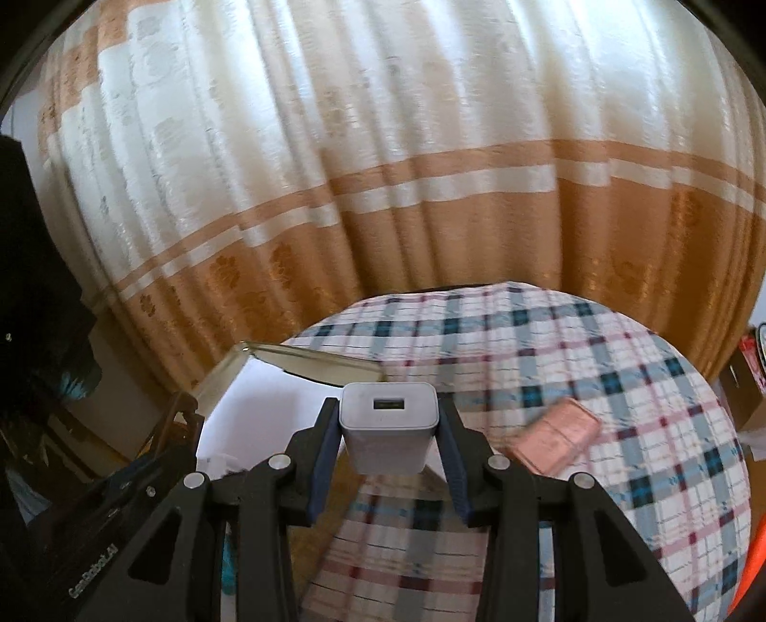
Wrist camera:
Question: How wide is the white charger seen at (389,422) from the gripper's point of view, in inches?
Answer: It measures about 1.4 inches.

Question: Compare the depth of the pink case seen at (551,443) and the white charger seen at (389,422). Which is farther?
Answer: That's the pink case.

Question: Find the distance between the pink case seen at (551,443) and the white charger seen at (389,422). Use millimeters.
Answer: roughly 145 millimeters

